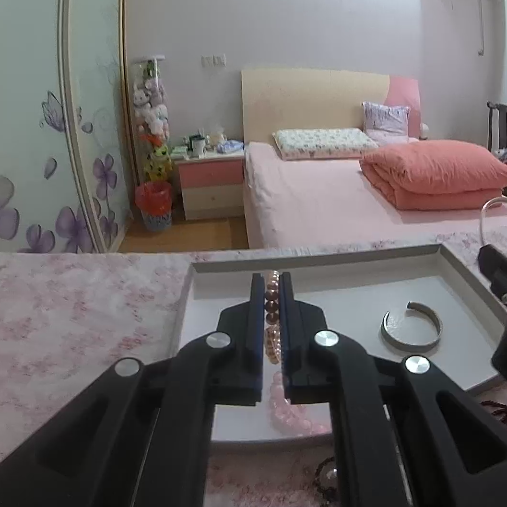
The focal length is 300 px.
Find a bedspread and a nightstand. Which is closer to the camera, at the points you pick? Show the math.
Bedspread: at (38, 324), depth ≈ 24.9 cm
Nightstand: at (212, 180), depth ≈ 194.8 cm
Depths: 24.9 < 194.8
Closer to the camera: bedspread
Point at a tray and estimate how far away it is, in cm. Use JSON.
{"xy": [356, 288], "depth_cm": 32.8}
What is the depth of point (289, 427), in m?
0.177
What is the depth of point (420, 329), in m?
0.260
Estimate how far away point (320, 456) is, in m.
0.155
